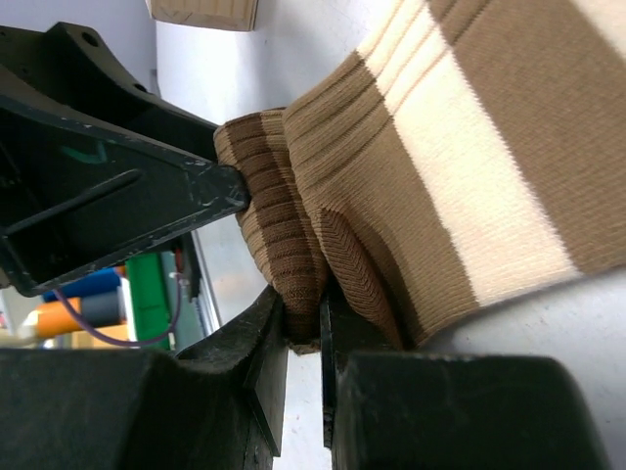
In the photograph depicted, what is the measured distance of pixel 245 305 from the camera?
0.908 ft

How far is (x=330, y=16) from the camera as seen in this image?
125 mm

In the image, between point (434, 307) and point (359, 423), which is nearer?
point (359, 423)

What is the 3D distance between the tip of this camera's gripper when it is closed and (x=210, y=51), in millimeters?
201

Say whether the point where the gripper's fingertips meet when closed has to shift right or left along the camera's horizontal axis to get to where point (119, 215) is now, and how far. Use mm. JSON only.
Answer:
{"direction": "left", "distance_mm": 64}

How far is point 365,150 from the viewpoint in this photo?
109 mm

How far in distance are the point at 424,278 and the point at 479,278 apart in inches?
0.68

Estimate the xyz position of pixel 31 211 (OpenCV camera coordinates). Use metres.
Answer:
(-0.102, -0.007, 0.133)

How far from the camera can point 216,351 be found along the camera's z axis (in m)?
0.074

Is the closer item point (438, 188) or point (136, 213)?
point (438, 188)

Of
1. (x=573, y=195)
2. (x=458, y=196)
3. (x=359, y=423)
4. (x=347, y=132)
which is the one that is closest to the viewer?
(x=359, y=423)

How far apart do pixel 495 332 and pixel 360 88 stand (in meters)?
0.071

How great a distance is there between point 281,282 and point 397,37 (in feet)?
0.250

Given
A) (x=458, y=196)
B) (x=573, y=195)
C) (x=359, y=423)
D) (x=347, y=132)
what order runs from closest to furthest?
(x=359, y=423) < (x=573, y=195) < (x=458, y=196) < (x=347, y=132)

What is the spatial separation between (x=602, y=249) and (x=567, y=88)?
27mm

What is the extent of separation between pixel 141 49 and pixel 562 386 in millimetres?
706

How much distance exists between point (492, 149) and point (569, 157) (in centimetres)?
1.5

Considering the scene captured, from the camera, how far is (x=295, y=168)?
12.6 centimetres

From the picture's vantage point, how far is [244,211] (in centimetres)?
13.1

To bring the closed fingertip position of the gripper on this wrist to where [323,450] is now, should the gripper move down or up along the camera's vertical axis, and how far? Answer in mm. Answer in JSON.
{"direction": "down", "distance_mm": 85}

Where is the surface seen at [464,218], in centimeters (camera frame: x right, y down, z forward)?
(3.2, -0.3, 8.5)

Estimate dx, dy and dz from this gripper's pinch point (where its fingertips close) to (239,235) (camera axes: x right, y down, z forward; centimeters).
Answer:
(-5.1, -1.7, 11.5)

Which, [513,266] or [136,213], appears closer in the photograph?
[513,266]

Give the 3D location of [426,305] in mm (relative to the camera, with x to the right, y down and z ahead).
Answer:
(27, 18, 99)

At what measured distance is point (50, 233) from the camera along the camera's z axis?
13.9 cm

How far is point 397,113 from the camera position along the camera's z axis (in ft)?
0.319

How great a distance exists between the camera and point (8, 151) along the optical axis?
13.1 centimetres
